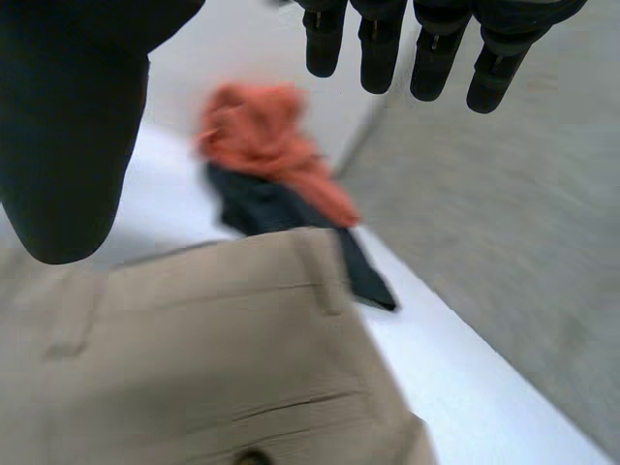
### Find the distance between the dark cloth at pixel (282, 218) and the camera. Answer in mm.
The camera sees the dark cloth at pixel (282, 218) at a depth of 535 mm.

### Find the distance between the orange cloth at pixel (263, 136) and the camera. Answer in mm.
The camera sees the orange cloth at pixel (263, 136) at a depth of 643 mm.

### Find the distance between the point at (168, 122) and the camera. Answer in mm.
The camera sees the point at (168, 122) at a depth of 696 mm.

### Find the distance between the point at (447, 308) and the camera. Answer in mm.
The camera sees the point at (447, 308) at a depth of 691 mm.

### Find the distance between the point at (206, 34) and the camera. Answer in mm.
The camera sees the point at (206, 34) at a depth of 649 mm.

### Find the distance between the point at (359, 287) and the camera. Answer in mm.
The camera sees the point at (359, 287) at a depth of 490 mm.

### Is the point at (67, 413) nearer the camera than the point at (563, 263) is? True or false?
true

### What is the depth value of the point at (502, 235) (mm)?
The point at (502, 235) lies at roughly 662 mm from the camera.

